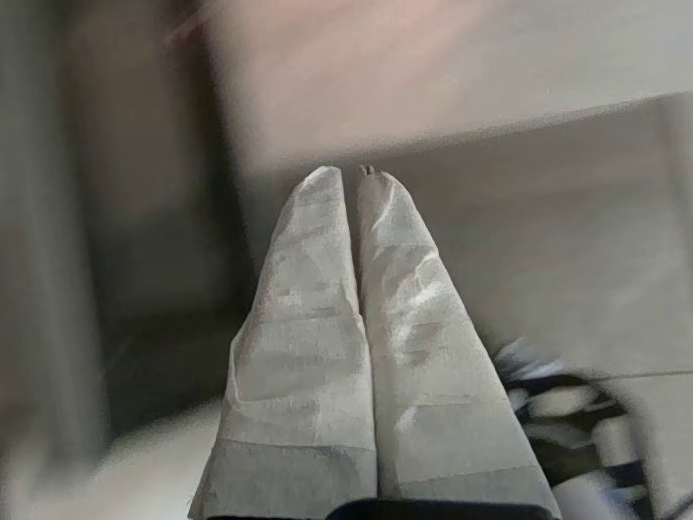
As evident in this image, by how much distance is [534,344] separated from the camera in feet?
1.625

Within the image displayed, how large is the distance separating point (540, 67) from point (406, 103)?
9.9cm

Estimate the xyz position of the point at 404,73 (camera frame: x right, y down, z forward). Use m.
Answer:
(0.044, -0.145, 0.500)

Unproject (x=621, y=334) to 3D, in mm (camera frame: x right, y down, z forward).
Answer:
(193, 52, 479)

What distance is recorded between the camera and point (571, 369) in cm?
49.1

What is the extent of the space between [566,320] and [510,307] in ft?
0.130

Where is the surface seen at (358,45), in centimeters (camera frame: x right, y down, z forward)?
(0.9, -17.0, 50.8)

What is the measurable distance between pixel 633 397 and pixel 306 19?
37.7cm

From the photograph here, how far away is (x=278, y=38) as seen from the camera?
1.723 ft

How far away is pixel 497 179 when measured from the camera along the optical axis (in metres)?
0.492

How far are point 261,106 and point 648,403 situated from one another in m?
0.367

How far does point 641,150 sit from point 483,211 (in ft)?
0.374

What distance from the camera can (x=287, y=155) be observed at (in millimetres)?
529

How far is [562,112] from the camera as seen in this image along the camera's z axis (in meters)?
0.474

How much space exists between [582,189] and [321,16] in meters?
0.241

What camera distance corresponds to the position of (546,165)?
1.582ft

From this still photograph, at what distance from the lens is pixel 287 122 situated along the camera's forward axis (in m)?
0.527

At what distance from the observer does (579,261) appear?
1.581 feet
